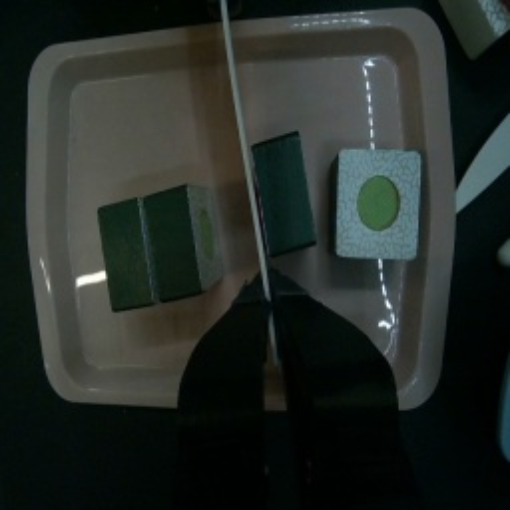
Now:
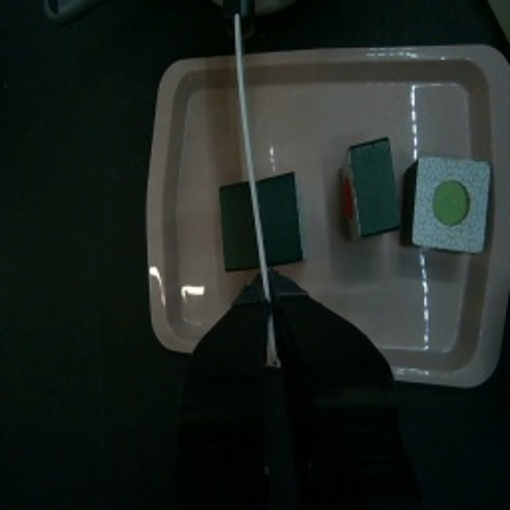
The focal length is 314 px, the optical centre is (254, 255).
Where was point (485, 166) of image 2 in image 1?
[415, 156]
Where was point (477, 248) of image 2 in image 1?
[409, 254]
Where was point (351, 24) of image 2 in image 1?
out of view
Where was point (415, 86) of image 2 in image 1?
[338, 61]
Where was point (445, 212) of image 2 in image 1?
[372, 214]
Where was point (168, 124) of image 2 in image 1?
[45, 128]
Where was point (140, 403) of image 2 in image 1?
[41, 467]
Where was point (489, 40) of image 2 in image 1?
[417, 3]
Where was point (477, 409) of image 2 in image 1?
[420, 429]
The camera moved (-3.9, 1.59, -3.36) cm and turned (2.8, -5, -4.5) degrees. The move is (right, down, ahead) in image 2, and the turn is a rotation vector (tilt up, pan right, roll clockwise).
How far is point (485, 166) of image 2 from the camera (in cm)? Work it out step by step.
Same point in image 1: (415, 156)
Lens distortion: small, but non-square pixels can throw off triangulation
Estimated depth ~ 17.2 cm
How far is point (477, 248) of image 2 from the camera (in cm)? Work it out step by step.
Same point in image 1: (409, 254)
Lens distortion: small
With the camera's turn undone = (409, 254) rotated by (-2.8, 5, 4.5) degrees = (444, 284)
Disparity in y = 284 - 248 = 36 px
Pixels from centre = 284 - 255 = 29 px
Depth = (focal length * move down - pixels from centre * move ahead) / disparity = (314 * 1.59 - 29 * (-3.36)) / 36 = (499.26 - (-97.44)) / 36 = 596.7 / 36 = 16.6 cm
